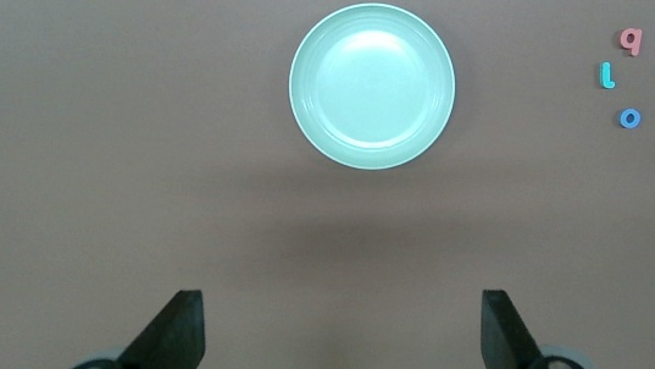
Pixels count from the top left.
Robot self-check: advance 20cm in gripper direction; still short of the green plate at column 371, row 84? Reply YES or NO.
YES
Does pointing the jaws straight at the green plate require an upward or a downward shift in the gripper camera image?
up
